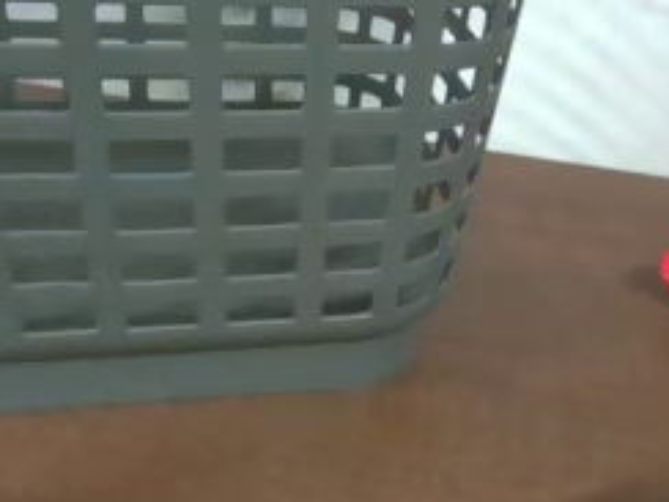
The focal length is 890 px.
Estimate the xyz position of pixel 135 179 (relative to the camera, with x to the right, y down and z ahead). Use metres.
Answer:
(-0.064, -0.024, 0.302)

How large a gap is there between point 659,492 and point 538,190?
264 mm

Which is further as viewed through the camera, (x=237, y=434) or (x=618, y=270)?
(x=618, y=270)

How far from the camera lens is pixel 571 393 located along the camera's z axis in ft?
1.29

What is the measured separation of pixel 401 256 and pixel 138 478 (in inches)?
5.05

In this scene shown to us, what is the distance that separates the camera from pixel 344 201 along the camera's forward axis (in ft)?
1.06

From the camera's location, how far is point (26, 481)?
0.34 meters

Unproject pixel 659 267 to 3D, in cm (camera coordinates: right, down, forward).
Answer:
(18.5, 1.0, 48.9)

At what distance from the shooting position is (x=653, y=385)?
0.40 metres

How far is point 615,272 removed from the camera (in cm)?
48.1

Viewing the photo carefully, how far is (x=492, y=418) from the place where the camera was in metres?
0.38

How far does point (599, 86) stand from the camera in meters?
0.58

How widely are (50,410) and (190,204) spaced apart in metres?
0.12

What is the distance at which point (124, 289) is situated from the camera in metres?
0.33

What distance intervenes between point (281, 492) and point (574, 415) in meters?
0.13

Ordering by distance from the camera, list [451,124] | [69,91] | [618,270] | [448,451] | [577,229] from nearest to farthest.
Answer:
[69,91] < [451,124] < [448,451] < [618,270] < [577,229]

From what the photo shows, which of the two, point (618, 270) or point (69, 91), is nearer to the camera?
point (69, 91)

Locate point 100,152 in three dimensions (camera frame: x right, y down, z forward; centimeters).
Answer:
(-7.4, -3.2, 29.4)

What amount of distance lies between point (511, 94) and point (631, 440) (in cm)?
30.1

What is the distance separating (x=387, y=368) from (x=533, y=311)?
9.8 centimetres

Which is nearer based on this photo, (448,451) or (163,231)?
(163,231)

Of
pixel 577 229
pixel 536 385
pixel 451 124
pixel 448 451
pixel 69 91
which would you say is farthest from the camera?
pixel 577 229

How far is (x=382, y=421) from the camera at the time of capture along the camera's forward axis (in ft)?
1.22
